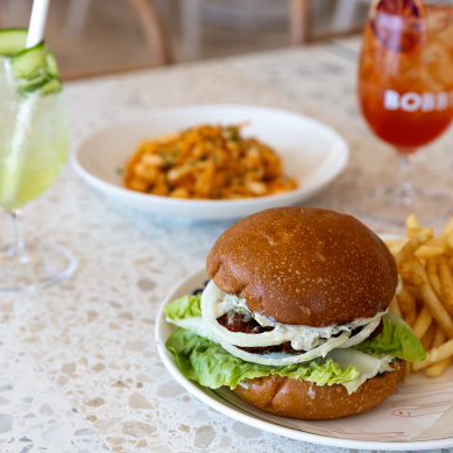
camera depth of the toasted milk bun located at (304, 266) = 0.71 m
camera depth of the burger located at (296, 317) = 0.70 m
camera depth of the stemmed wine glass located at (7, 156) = 0.85 m
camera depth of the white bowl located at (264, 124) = 1.13 m
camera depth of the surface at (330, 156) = 1.06 m
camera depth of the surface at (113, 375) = 0.78 m
